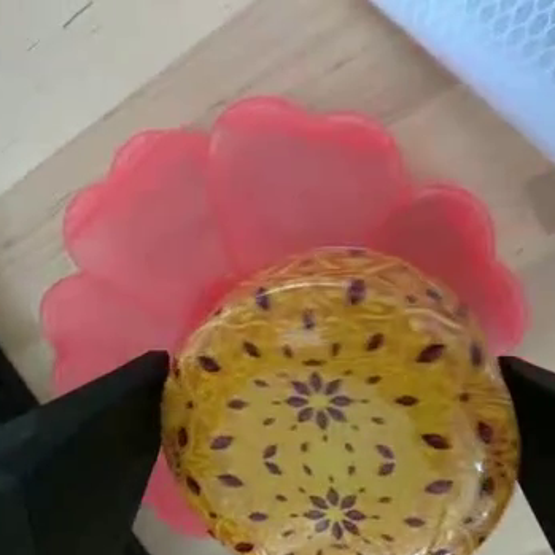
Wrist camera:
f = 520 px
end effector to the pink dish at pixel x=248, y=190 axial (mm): 36
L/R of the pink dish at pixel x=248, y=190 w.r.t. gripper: left
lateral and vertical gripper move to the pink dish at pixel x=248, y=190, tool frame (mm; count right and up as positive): [-20, 35]
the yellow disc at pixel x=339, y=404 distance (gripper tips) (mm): 28
